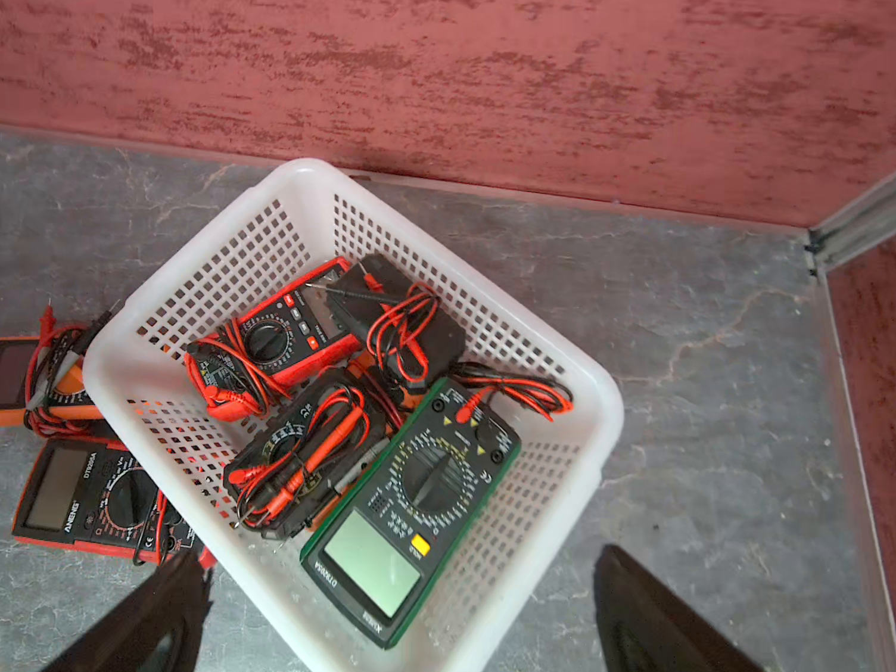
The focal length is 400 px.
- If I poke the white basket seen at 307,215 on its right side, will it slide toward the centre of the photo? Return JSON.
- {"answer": "no"}
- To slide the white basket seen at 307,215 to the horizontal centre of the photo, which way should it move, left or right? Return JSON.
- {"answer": "right"}
